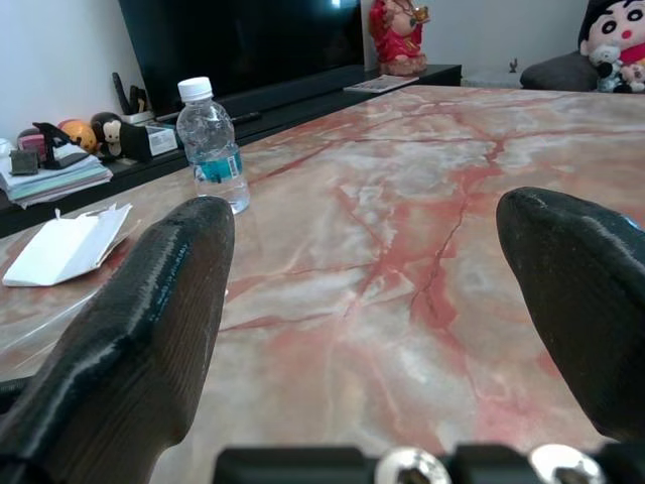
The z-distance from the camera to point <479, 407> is 20.6 centimetres.
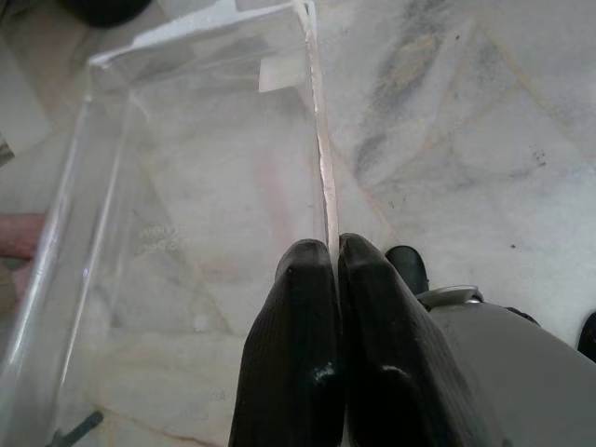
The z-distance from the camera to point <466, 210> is 62.0 centimetres.
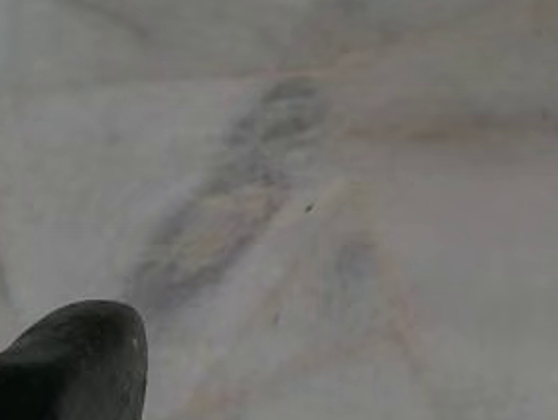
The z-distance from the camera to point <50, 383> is 7.2 centimetres.
